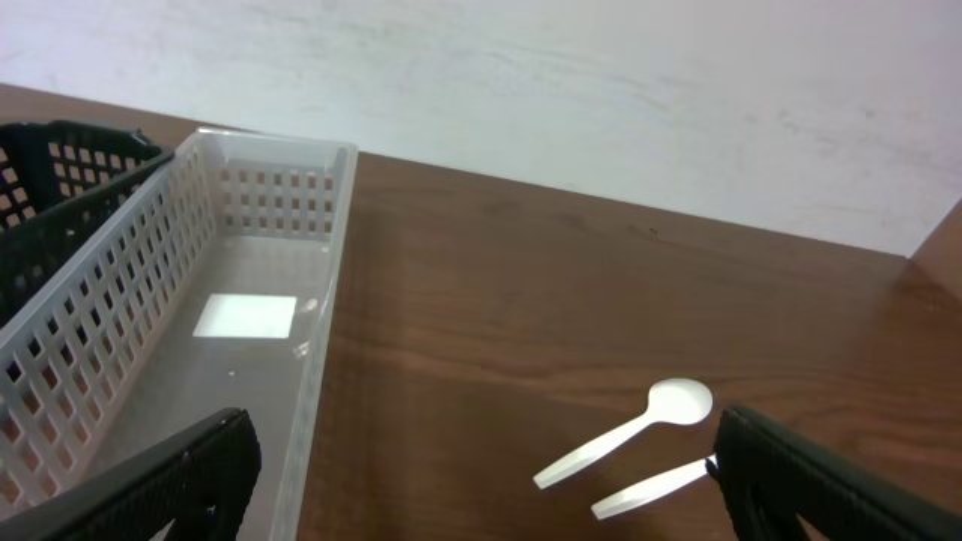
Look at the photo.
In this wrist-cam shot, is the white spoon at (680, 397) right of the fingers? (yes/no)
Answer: Yes
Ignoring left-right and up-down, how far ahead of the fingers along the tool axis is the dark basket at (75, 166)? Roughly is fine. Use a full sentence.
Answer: Projected onto the approach axis, the distance from the fingertips to the dark basket at (75, 166) comes to 28 cm.
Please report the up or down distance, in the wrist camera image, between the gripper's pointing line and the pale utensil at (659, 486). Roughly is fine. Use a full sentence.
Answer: According to the wrist camera, the pale utensil at (659, 486) sits relative to the claw's center line at 16 cm down.
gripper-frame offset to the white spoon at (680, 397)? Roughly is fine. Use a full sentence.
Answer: In the tool frame, the offset from the fingertips to the white spoon at (680, 397) is 14 cm right, 15 cm down and 20 cm forward.
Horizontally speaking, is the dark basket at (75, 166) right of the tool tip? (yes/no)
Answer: No
